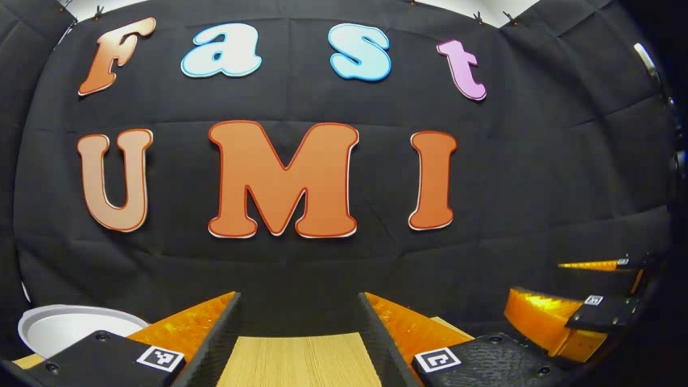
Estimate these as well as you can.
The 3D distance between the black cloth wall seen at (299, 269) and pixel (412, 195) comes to 26.5 centimetres.
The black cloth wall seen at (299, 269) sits 46.2 centimetres from the camera.
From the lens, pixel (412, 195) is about 48.0 centimetres away.
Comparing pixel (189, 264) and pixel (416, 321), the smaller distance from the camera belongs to pixel (416, 321).
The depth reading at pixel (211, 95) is 40.4 centimetres.
